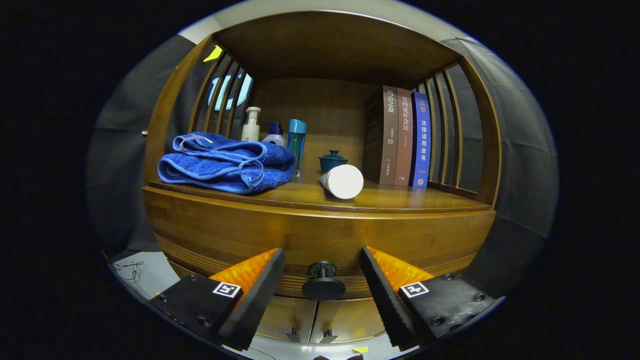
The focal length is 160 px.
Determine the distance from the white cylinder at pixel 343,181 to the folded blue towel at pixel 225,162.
12.9 centimetres
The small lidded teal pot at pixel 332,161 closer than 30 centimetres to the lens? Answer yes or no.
no
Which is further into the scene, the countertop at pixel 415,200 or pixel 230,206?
the countertop at pixel 415,200
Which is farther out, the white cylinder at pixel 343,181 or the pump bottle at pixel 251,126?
the pump bottle
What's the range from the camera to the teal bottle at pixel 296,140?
33.8 centimetres
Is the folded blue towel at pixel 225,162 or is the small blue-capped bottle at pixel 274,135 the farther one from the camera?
the small blue-capped bottle
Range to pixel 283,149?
23.5 centimetres
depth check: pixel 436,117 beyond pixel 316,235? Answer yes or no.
yes
